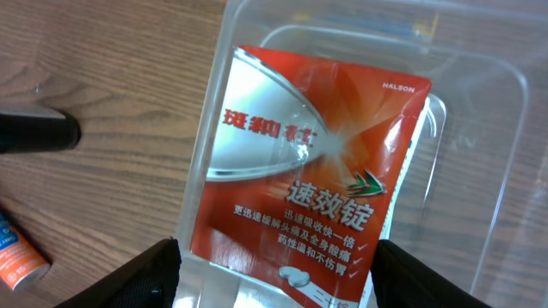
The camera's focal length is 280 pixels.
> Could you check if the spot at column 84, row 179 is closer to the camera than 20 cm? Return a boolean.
False
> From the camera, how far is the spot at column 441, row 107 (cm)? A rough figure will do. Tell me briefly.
18 cm.
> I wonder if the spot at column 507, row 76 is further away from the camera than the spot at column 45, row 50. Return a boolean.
False
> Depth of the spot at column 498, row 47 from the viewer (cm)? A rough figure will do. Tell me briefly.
It's roughly 18 cm from the lens.
